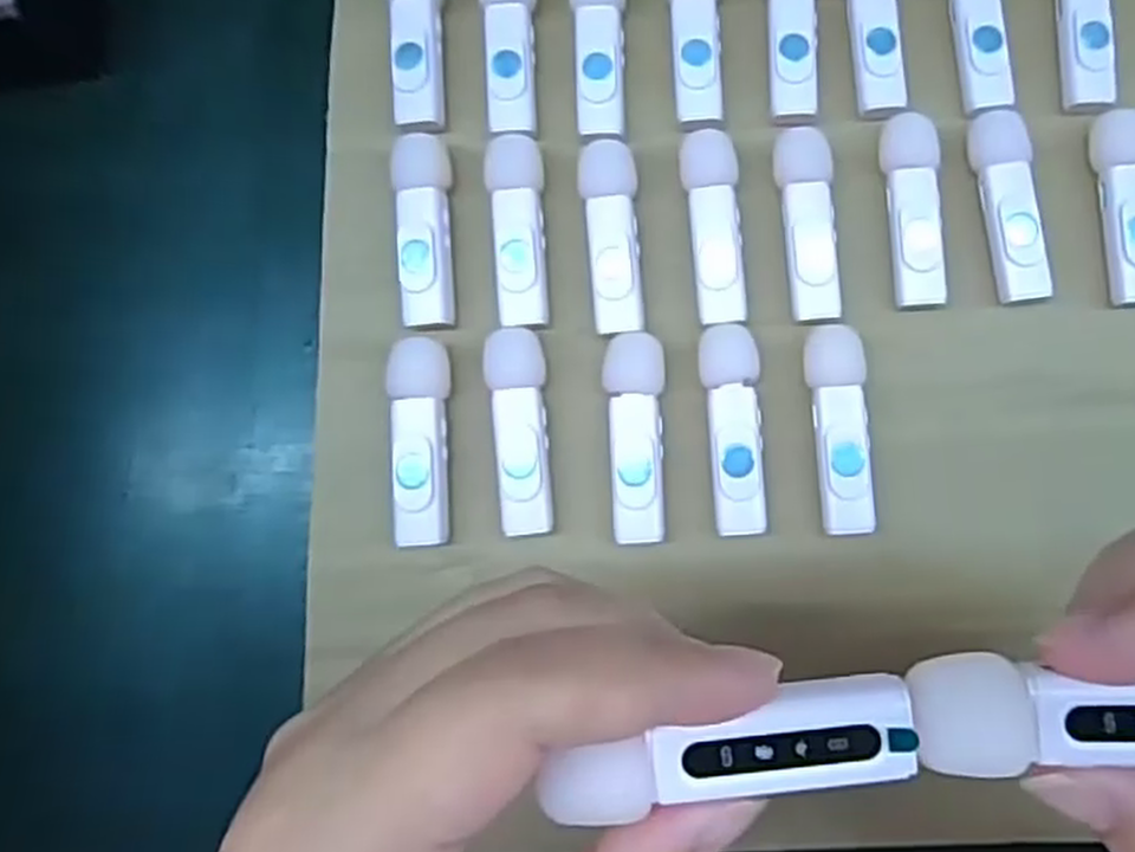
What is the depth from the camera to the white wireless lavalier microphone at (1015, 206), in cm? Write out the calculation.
Edges: (991, 110), (1022, 303)
Real span across the line of sight ≈ 6.4 cm
Span in pixels = √((1022 - 991)² + (303 - 110)²) = 195 px
Focal length ≈ 920 px
Depth = focal length × real span / span in pixels = 920 × 6.4 / 195 = 30.2 cm
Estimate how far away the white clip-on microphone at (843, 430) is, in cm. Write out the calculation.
Edges: (831, 324), (846, 535)
Real span across the line of sight ≈ 6.7 cm
Span in pixels = √((846 - 831)² + (535 - 324)²) = 212 px
Depth = focal length × real span / span in pixels = 920 × 6.7 / 212 = 29.1 cm
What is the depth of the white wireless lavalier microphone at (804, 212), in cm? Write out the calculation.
Edges: (800, 126), (812, 322)
Real span across the line of sight ≈ 6.5 cm
Span in pixels = √((812 - 800)² + (322 - 126)²) = 196 px
Depth = focal length × real span / span in pixels = 920 × 6.5 / 196 = 30.5 cm
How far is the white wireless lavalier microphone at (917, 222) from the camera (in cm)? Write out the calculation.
Edges: (907, 111), (923, 308)
Real span across the line of sight ≈ 6.5 cm
Span in pixels = √((923 - 907)² + (308 - 111)²) = 198 px
Depth = focal length × real span / span in pixels = 920 × 6.5 / 198 = 30.2 cm
